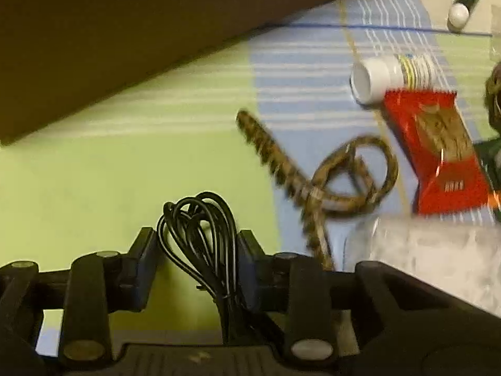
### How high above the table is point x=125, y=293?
2.6 inches

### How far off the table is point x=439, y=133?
1.1 inches

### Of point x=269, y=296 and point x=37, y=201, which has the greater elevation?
point x=269, y=296

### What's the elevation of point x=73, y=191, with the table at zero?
0.0 inches

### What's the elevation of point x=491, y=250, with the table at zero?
1.0 inches

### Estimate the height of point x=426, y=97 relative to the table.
0.8 inches

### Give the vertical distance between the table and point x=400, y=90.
0.7 inches

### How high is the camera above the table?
6.8 inches

